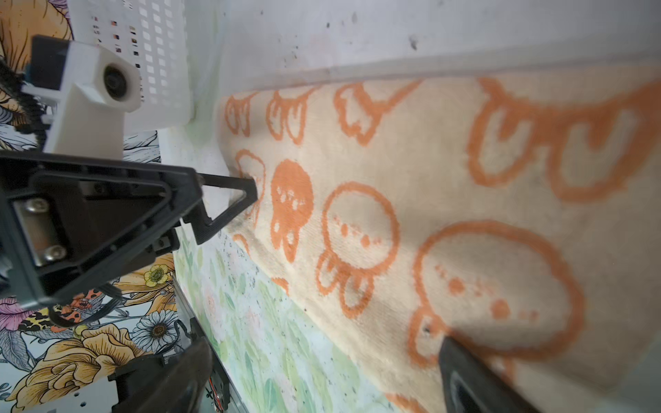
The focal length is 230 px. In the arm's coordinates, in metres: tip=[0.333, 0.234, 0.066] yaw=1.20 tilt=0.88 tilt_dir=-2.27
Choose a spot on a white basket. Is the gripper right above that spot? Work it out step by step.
White basket: pixel (136, 28)
Going straight down, the gripper lands at: (377, 312)
Gap right in the image ≈ -0.289 m
Gap up in the image ≈ 0.204 m
Image right, in the arm's axes = (cos(yaw), sin(yaw)) = (cos(1.20), sin(1.20)) = (0.362, 0.932)
Image up, in the arm's axes = (-sin(yaw), cos(yaw)) = (-0.932, 0.362)
Move = gap right × image right + gap up × image up = -0.289 × (0.362, 0.932) + 0.204 × (-0.932, 0.362) = (-0.295, -0.195) m
Target = tip + move = (0.333, 0.234) + (-0.295, -0.195) = (0.038, 0.039) m
Distance to move = √((-0.295)² + (-0.195)²) = 0.354 m
Lined up (within 0.02 m)? 0.354 ≥ 0.02, so no
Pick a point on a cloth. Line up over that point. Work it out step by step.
Cloth: pixel (458, 205)
Going straight down, the gripper lands at: (377, 312)
Gap right in the image ≈ 0.031 m
Gap up in the image ≈ 0.056 m
Image right, in the arm's axes = (cos(yaw), sin(yaw)) = (cos(1.20), sin(1.20)) = (0.362, 0.932)
Image up, in the arm's axes = (-sin(yaw), cos(yaw)) = (-0.932, 0.362)
Move = gap right × image right + gap up × image up = 0.031 × (0.362, 0.932) + 0.056 × (-0.932, 0.362) = (-0.041, 0.049) m
Target = tip + move = (0.333, 0.234) + (-0.041, 0.049) = (0.292, 0.283) m
Distance to move = √((-0.041)² + 0.049²) = 0.064 m
Lined up to begin with (within 0.02 m)? 0.064 ≥ 0.02, so no
